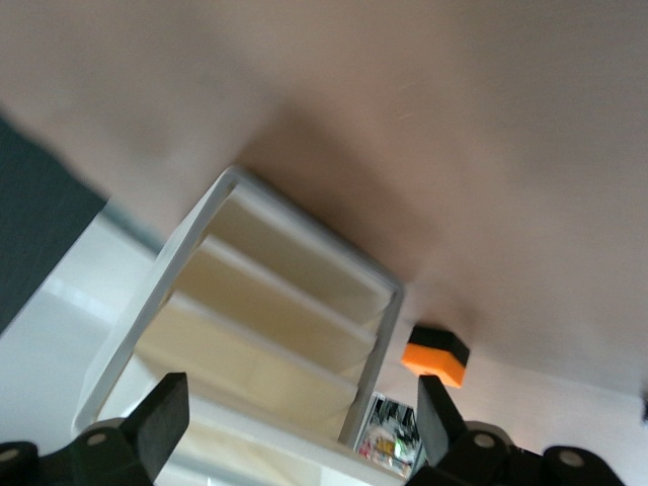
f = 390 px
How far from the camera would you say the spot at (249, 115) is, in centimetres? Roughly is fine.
Approximately 35cm
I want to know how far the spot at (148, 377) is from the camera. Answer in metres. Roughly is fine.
Approximately 0.36m
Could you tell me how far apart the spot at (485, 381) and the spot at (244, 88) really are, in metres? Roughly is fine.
Approximately 0.69m
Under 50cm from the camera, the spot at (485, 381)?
No
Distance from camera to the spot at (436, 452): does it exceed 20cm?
No
